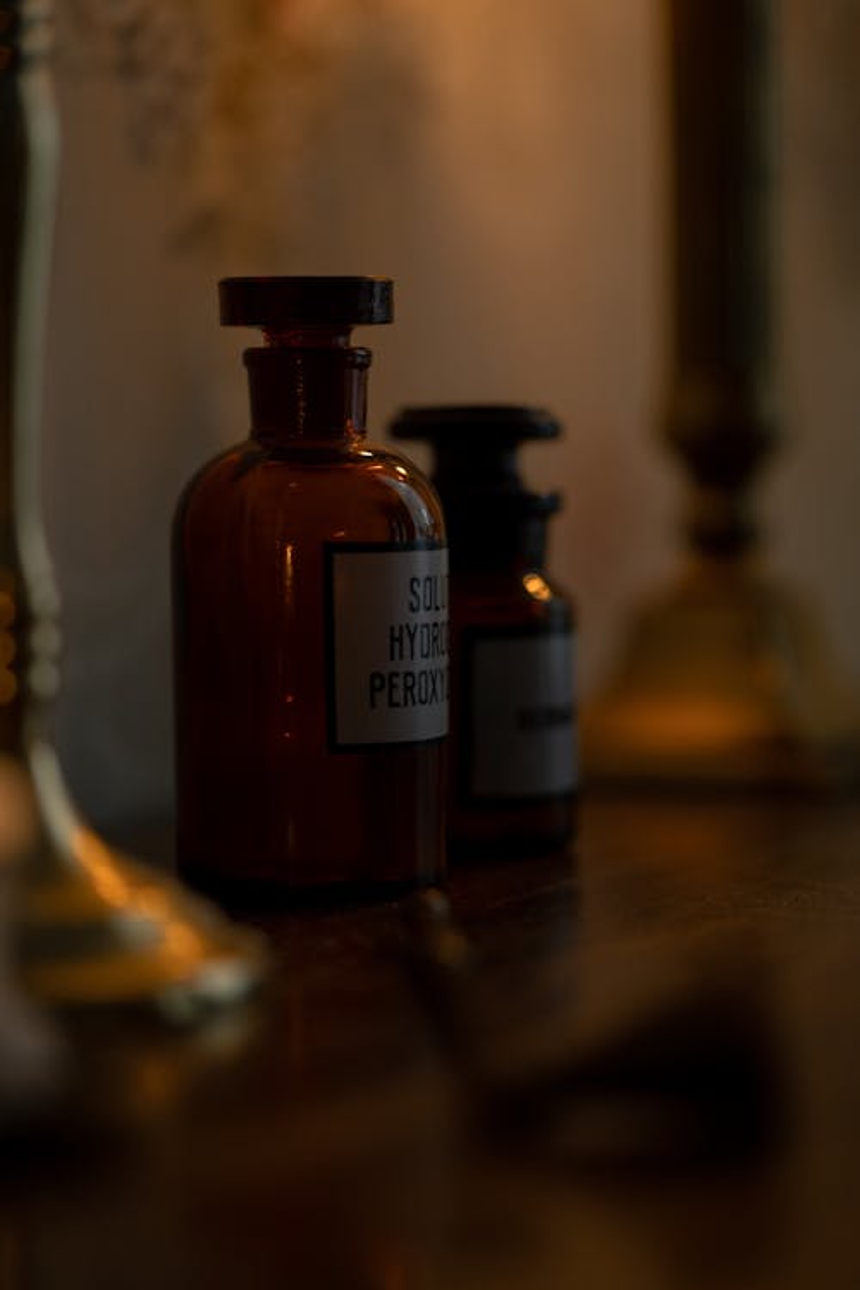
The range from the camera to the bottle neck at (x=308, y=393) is 38 in.
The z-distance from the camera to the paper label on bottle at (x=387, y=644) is 37 in.
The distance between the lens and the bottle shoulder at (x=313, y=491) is 37 in.
